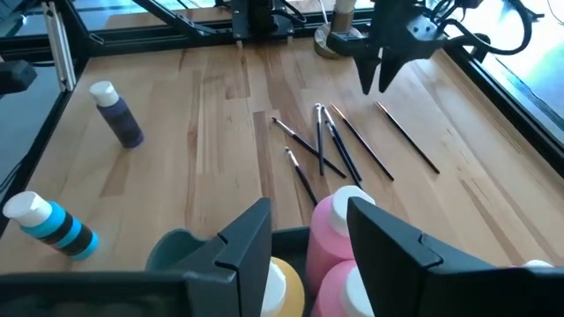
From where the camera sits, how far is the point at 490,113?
0.464 meters

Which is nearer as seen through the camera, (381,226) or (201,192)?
(381,226)

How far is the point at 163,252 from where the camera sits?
0.252 meters

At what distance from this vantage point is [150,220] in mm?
351

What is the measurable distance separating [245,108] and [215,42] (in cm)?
21.4

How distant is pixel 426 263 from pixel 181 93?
1.676 ft

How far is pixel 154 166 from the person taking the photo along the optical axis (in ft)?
1.320

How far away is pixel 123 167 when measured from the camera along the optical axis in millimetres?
401

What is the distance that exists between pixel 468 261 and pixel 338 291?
0.117 metres

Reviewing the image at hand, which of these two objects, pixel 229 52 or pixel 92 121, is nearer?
pixel 92 121

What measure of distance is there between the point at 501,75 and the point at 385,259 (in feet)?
1.893

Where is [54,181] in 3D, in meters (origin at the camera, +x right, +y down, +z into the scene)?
(-0.320, 0.032, 0.387)

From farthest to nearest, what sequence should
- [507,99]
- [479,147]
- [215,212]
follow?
1. [507,99]
2. [479,147]
3. [215,212]

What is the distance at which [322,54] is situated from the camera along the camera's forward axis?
0.568 metres

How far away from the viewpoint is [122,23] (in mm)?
631

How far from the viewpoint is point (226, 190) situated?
0.377 meters

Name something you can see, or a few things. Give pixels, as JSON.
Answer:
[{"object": "pink bottles", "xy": [339, 211]}]

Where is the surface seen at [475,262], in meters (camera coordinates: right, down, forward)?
(0.040, 0.022, 0.061)
